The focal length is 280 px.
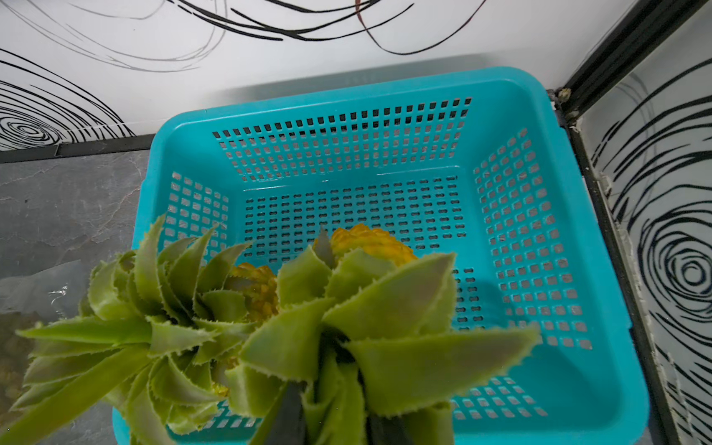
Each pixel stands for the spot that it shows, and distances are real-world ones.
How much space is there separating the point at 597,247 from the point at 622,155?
0.21 metres

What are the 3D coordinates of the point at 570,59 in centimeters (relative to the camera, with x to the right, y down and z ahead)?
(24.5, -17.6, 33.7)

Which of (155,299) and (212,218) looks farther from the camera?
(212,218)

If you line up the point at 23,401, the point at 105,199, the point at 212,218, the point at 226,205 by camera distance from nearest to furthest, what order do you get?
the point at 23,401, the point at 212,218, the point at 226,205, the point at 105,199

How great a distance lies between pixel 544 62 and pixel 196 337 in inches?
16.72

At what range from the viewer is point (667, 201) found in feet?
0.99

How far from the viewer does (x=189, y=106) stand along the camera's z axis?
1.182 ft

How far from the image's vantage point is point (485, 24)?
288mm

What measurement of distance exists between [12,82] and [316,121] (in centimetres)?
37.7

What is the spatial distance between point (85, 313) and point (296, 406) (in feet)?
0.40

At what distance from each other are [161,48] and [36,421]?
32.0 cm

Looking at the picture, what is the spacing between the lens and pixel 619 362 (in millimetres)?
189

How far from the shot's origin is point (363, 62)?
31.9 cm

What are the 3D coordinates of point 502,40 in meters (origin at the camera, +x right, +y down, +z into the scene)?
(0.155, -0.183, 0.307)

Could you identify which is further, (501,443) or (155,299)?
(501,443)

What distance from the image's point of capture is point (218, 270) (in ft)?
0.52

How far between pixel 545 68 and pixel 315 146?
0.959 feet

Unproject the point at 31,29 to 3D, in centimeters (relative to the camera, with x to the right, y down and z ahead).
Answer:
(-32.1, -17.8, 24.7)

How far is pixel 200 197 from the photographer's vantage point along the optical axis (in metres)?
0.28

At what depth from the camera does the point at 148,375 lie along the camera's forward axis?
112 mm

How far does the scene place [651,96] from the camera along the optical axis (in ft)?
1.01

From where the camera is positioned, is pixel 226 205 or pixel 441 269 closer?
pixel 441 269

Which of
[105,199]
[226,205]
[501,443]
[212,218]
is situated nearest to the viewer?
[501,443]
